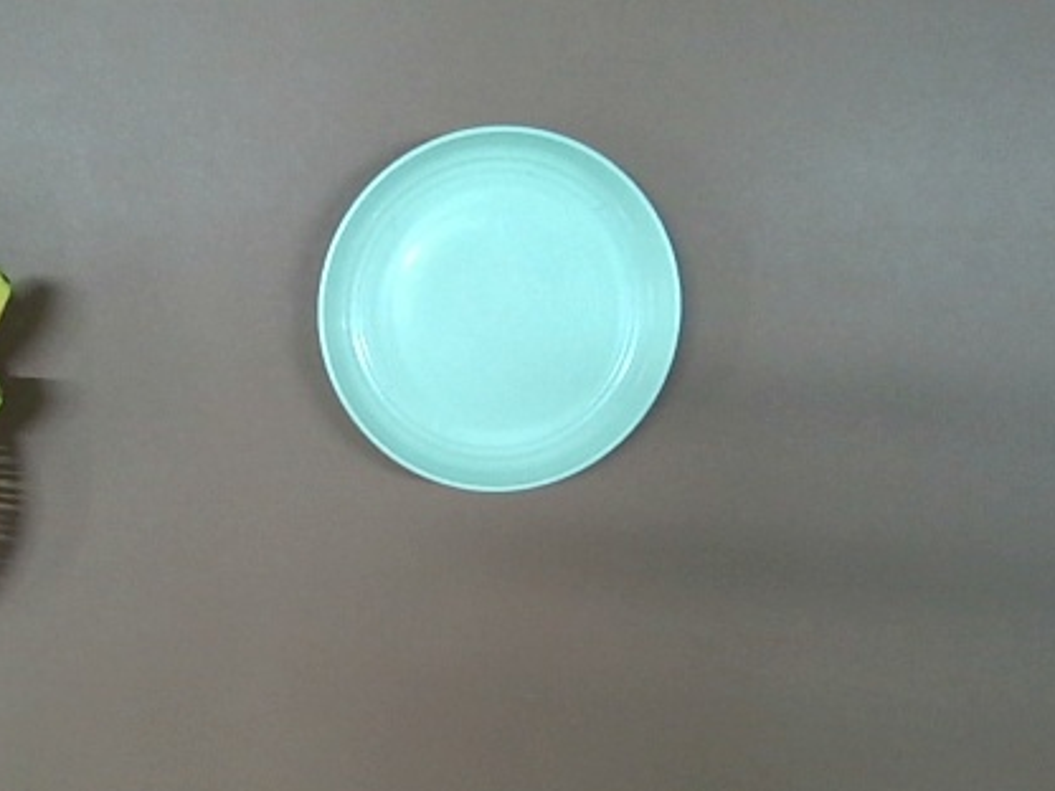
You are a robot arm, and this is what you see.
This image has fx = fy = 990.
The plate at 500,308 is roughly 20.0 cm across.
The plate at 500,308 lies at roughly 56.0 cm from the camera.
